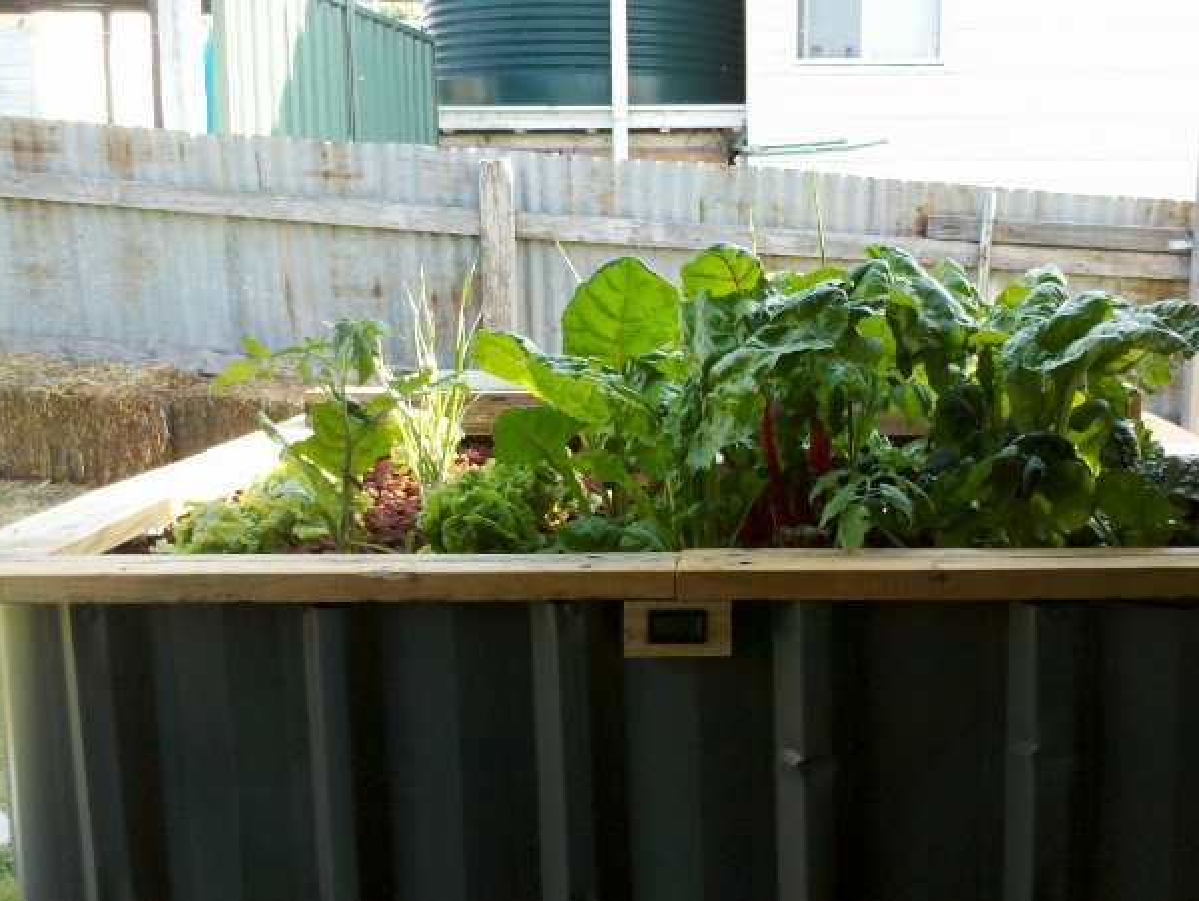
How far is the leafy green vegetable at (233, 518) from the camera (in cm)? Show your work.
Opposite edges: (154, 542), (331, 541)
True span ≈ 18.5 cm
Span in the image = √((331 − 154)² + (542 − 541)²) = 177 px
Focal length ≈ 1280 px
Depth = focal length × true span / span in the image = 1280 × 18.5 / 177 = 133.8 cm
